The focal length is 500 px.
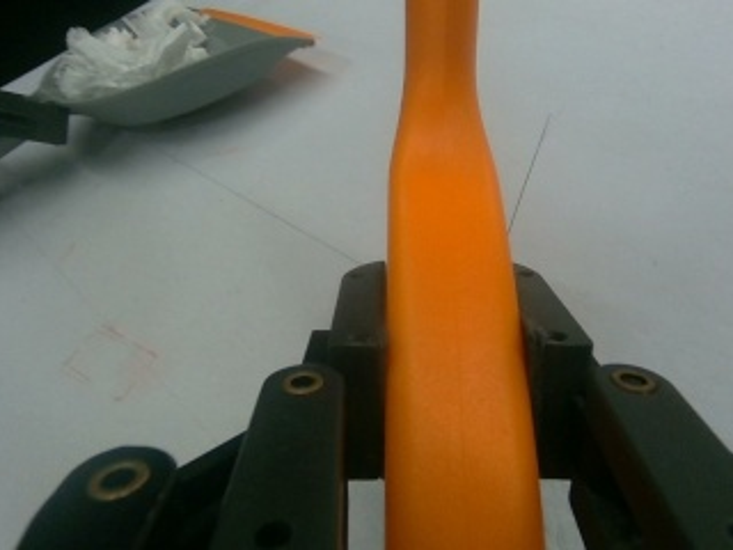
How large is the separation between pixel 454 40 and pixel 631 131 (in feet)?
0.511

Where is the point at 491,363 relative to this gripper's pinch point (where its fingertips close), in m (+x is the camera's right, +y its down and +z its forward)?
(0.005, 0.008, -0.033)

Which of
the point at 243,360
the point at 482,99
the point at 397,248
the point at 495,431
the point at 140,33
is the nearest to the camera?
the point at 495,431

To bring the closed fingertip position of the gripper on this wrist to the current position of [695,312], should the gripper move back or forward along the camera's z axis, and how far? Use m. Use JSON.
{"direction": "forward", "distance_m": 0.056}

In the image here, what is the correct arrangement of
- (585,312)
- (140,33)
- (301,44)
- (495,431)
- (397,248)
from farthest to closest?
1. (140,33)
2. (301,44)
3. (585,312)
4. (397,248)
5. (495,431)

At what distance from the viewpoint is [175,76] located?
0.996 feet

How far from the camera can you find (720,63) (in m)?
0.242

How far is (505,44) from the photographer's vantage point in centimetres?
30.4

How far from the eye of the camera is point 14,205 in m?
0.327

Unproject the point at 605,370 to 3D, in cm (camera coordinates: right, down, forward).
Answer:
(3.6, 1.4, 7.2)

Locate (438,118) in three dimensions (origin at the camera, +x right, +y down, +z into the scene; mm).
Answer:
(17, -38, 118)

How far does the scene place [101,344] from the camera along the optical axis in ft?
0.759

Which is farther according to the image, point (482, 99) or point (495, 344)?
point (482, 99)

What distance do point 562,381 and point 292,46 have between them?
295 millimetres

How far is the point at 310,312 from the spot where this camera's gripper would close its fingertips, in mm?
106

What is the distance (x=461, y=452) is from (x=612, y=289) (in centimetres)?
13.6

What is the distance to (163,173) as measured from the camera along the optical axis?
0.309m

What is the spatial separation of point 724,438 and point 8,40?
637 mm

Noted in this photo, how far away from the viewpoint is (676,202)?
0.198 metres

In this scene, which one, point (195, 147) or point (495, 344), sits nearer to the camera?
point (495, 344)

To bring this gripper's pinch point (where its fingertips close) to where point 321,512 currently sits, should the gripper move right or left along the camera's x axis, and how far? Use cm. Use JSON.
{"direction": "left", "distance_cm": 1.9}

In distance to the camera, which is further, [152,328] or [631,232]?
[152,328]

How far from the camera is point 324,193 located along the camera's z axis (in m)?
0.258

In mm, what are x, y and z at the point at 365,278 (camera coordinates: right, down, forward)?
(0, 1, 103)

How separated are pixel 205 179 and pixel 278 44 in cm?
9.6

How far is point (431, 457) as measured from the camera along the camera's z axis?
0.072 metres

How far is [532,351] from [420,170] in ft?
0.156
